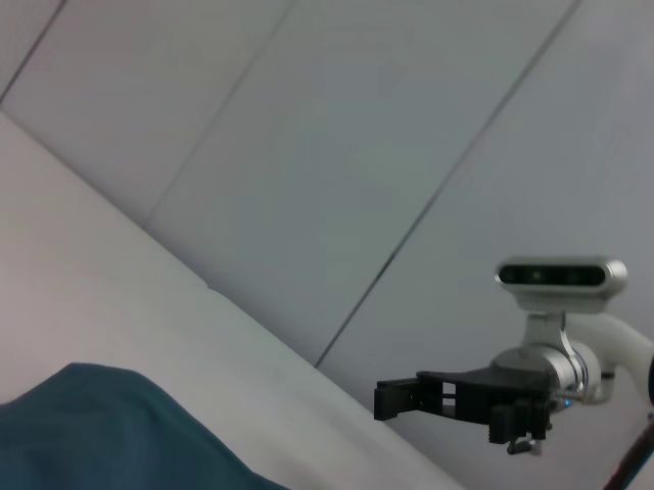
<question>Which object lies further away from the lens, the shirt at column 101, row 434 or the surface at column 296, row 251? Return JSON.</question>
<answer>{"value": "surface at column 296, row 251"}</answer>
